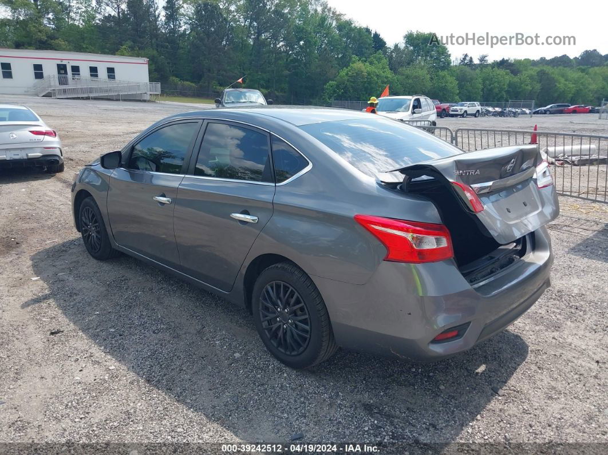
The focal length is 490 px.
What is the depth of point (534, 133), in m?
9.133
